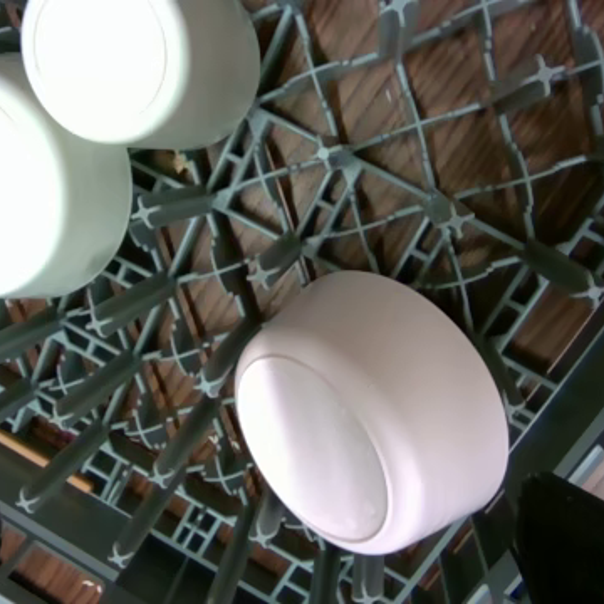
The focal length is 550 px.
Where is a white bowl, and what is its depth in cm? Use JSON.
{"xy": [373, 416], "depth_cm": 18.3}
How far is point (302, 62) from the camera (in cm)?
26.4
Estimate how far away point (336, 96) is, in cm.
26.7
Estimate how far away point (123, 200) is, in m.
0.251
